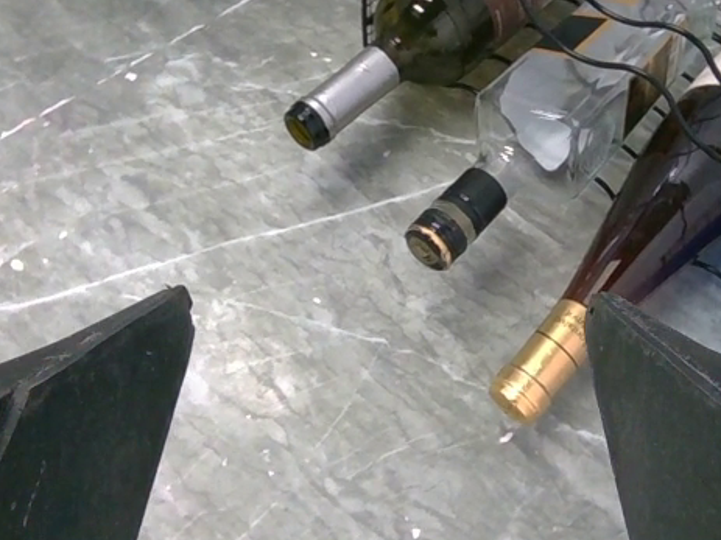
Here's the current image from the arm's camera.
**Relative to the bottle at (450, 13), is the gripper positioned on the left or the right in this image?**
Left.

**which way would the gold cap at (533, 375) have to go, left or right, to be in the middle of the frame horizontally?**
Left.

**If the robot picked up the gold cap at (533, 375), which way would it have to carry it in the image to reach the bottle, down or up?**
Up.

